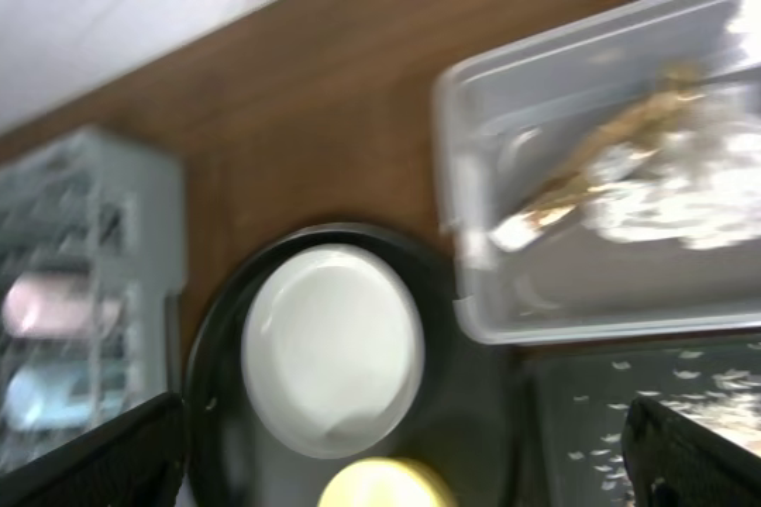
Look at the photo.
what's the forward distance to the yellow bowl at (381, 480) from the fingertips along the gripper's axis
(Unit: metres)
0.181
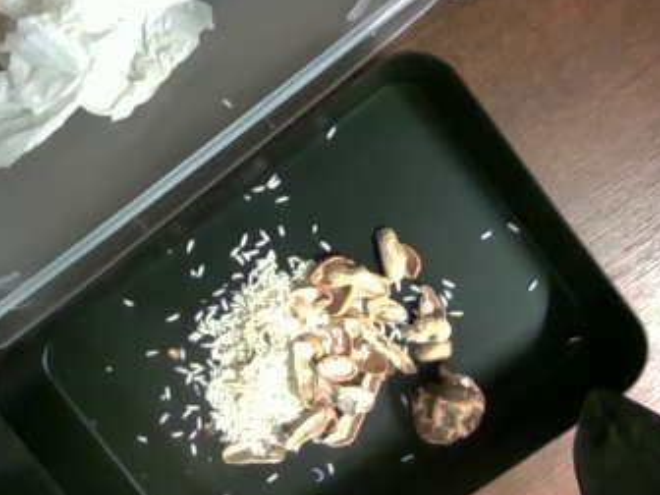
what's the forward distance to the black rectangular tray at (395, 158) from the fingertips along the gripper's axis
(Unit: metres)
0.227
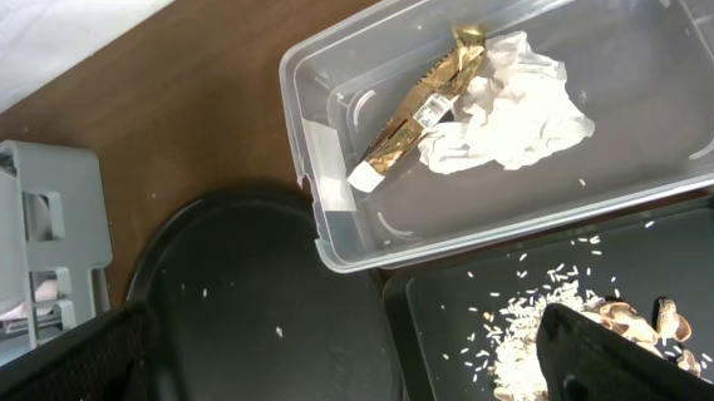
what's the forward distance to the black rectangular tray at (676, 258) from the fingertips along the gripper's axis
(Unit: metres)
0.174
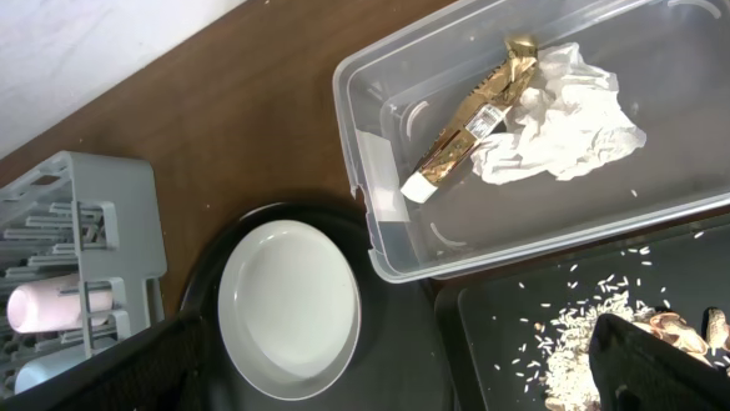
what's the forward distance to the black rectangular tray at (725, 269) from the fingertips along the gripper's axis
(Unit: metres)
0.175
